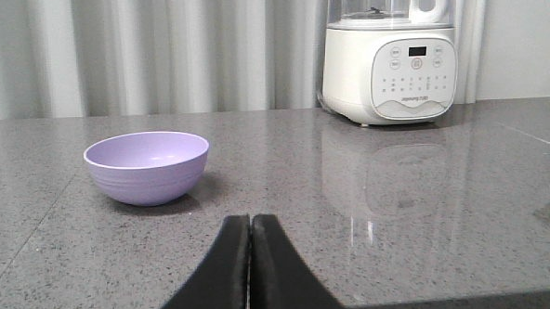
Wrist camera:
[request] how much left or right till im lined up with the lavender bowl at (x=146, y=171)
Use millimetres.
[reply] 98 millimetres left
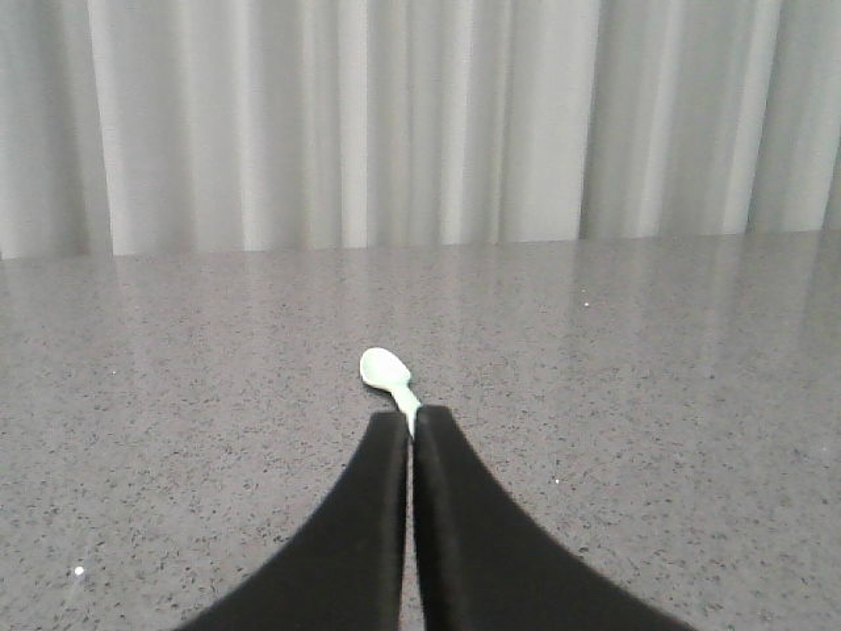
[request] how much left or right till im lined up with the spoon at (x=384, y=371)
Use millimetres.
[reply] 10 millimetres left
